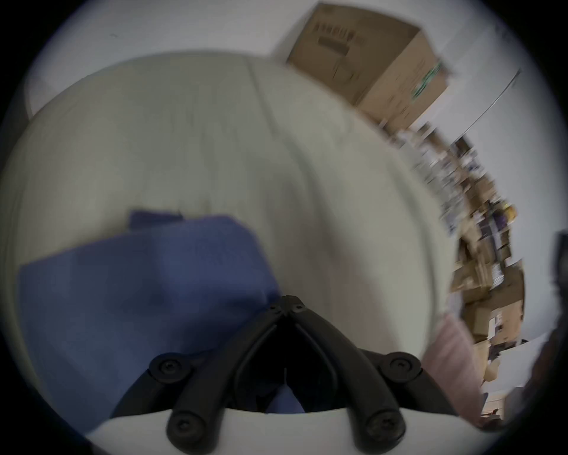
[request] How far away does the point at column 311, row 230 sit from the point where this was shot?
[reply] 14.8 cm
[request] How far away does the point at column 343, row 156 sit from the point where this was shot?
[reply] 24.2 cm
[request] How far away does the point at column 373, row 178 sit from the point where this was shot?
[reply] 25.3 cm
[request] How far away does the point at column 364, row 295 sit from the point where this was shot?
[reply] 14.0 cm
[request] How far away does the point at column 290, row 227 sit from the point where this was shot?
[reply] 14.2 cm
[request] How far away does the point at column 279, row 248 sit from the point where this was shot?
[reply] 13.0 cm
